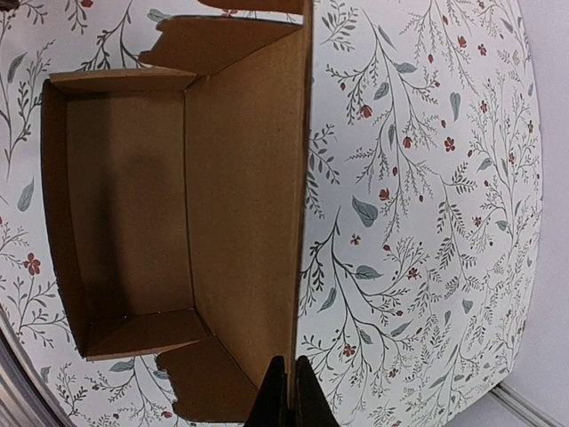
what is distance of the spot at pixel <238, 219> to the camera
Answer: 0.138 m, roughly.
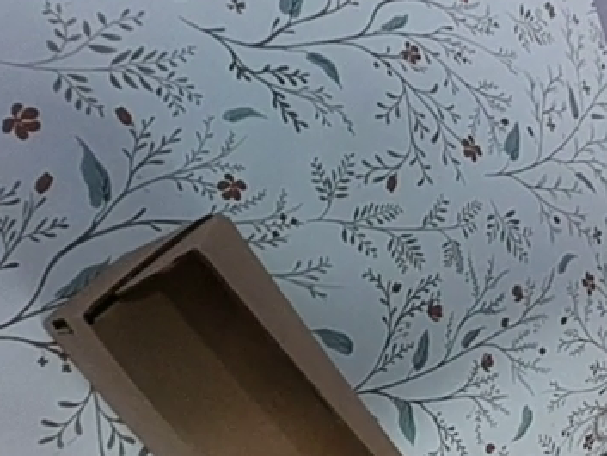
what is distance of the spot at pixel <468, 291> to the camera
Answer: 0.358 m, roughly.
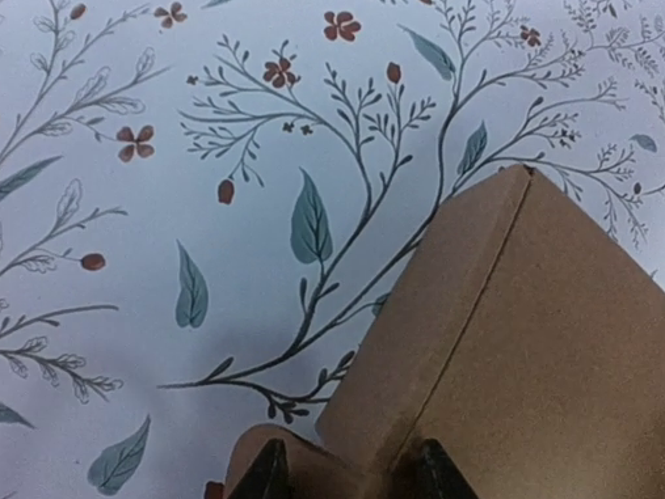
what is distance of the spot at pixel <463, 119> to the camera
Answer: 0.175 m, roughly.
